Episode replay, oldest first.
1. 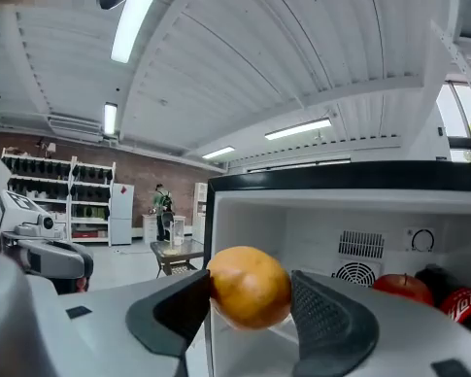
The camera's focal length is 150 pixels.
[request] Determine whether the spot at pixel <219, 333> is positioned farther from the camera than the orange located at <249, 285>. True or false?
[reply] True.
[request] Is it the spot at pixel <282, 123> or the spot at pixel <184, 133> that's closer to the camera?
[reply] spot at pixel <282, 123>
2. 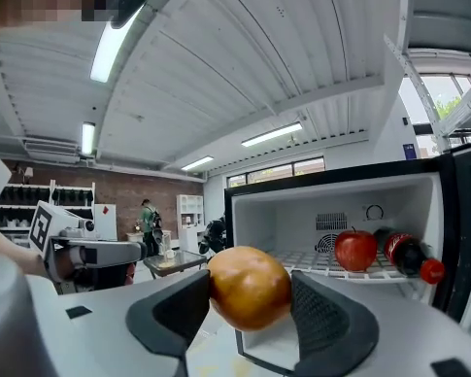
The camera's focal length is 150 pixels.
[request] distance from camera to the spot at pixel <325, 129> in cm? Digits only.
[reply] 289
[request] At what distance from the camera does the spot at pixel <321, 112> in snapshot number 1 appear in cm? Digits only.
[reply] 217
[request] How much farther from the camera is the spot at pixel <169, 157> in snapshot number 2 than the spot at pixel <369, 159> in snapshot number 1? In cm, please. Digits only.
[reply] 154
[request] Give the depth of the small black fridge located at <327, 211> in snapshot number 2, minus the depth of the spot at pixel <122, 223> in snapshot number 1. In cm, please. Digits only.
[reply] -277
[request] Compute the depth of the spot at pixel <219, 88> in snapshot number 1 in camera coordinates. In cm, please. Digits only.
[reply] 201
